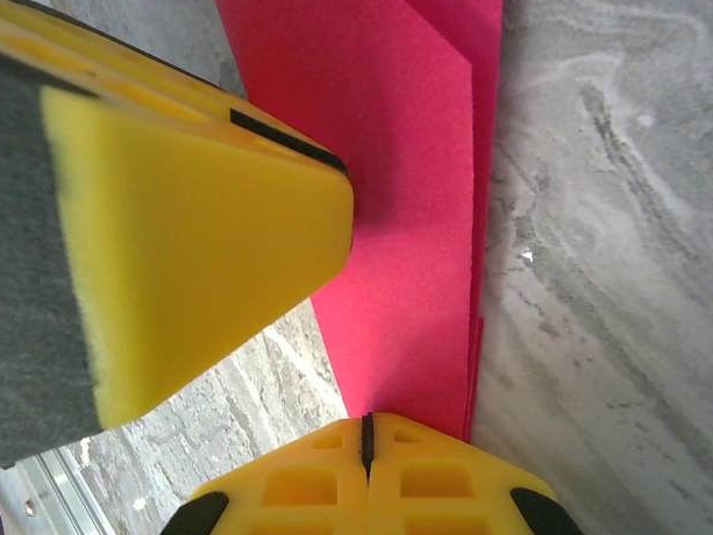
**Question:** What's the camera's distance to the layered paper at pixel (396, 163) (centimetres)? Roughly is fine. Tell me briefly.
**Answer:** I'd estimate 8 cm.

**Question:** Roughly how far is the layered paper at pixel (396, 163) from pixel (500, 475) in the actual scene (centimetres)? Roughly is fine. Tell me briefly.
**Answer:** The distance is about 5 cm.

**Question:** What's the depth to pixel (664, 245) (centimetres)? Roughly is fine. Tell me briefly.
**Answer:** About 6 cm from the camera.

